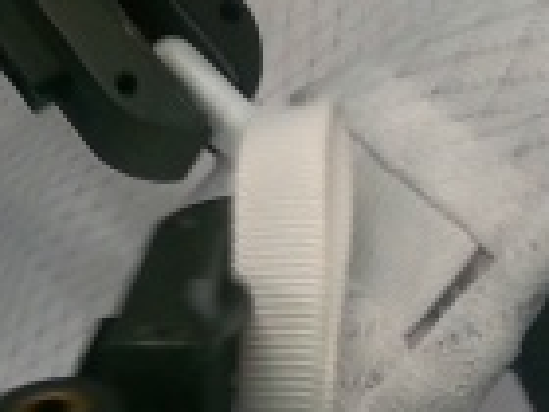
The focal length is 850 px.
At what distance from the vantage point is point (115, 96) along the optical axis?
111mm

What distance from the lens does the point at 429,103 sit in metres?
0.12

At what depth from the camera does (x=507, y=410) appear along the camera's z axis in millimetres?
152

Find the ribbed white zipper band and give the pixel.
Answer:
(288, 260)

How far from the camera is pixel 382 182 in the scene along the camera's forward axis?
104mm

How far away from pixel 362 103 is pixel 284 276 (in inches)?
1.66

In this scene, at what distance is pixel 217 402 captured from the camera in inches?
2.92

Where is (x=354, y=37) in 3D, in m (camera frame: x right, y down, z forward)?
(0.020, -0.041, 0.207)

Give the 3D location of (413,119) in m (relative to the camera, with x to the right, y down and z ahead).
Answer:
(0.019, -0.012, 0.114)

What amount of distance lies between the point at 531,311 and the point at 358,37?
130 millimetres

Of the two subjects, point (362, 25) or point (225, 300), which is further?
point (362, 25)

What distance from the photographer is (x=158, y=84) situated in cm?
11.3

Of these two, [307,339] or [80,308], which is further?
[80,308]

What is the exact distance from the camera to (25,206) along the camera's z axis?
0.785ft

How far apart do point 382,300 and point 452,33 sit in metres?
0.06

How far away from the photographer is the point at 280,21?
8.69 inches

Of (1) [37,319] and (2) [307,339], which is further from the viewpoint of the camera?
(1) [37,319]
